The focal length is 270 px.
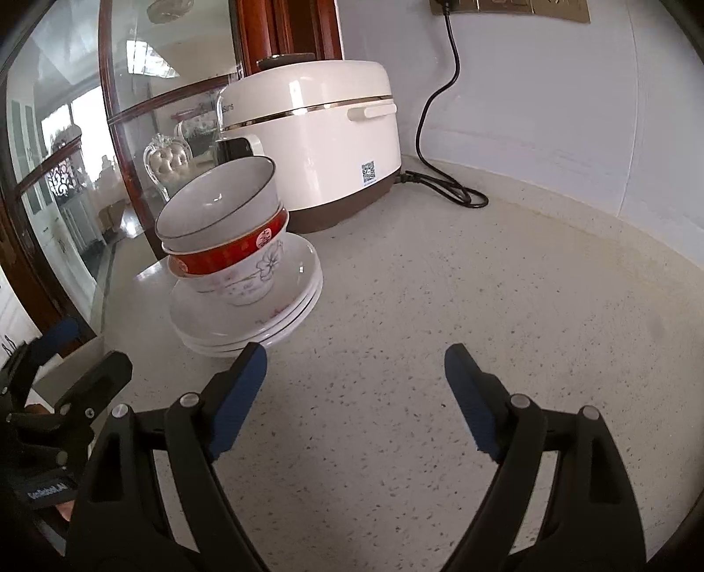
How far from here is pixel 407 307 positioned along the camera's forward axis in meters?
0.24

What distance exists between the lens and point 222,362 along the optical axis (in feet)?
0.70

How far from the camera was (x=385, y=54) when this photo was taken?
367mm

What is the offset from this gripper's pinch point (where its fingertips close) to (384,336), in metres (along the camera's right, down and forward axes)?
(0.024, 0.008, 0.091)

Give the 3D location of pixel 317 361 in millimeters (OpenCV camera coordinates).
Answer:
(-29, 63, 208)

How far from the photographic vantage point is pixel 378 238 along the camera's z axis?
0.33 metres

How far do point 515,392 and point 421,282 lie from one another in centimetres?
14.0

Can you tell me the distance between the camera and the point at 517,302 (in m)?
0.22

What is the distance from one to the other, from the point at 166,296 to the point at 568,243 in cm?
53.4

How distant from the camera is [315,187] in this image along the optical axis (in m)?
0.30

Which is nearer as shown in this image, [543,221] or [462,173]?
[543,221]

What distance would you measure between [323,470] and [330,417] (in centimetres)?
3.9

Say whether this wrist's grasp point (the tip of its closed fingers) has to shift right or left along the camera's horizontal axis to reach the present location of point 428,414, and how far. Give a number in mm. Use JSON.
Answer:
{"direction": "right", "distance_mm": 49}

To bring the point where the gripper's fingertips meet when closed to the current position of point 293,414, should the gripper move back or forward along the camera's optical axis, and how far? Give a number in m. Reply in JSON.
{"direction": "forward", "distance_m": 0.045}

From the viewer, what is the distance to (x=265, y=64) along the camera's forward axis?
0.834 ft

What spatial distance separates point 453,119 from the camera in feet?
1.20

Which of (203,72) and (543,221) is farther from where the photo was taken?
(203,72)

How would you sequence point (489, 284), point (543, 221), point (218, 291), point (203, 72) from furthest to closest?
point (203, 72) > point (543, 221) > point (489, 284) > point (218, 291)

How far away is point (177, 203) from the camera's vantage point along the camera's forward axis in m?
0.18

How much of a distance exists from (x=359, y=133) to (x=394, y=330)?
23.8cm

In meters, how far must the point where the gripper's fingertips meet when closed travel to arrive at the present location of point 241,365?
0.06

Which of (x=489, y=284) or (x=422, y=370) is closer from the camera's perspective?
(x=422, y=370)

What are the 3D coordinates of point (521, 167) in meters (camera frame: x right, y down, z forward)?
(0.252, -0.173, 0.328)

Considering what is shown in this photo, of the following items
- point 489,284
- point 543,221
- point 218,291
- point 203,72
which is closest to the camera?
point 218,291

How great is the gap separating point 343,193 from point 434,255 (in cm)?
13.3

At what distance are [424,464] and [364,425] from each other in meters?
0.05

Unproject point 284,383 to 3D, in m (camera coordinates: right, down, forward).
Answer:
(-0.054, 0.079, 0.195)
